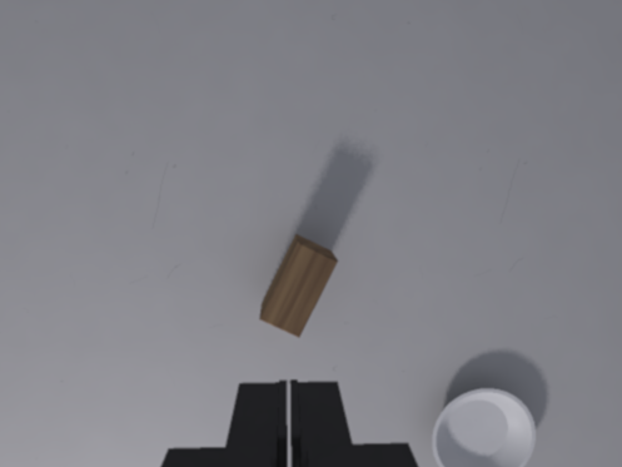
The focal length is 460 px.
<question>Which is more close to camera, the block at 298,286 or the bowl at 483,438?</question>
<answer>block</answer>
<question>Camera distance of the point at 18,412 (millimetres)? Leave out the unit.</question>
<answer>341</answer>
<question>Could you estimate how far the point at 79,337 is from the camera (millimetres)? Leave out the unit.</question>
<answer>337</answer>
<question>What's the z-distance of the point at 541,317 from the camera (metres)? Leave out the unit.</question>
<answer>0.360</answer>
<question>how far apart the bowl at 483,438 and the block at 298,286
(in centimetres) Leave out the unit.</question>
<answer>20.1</answer>
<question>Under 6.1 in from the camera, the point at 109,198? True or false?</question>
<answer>False</answer>
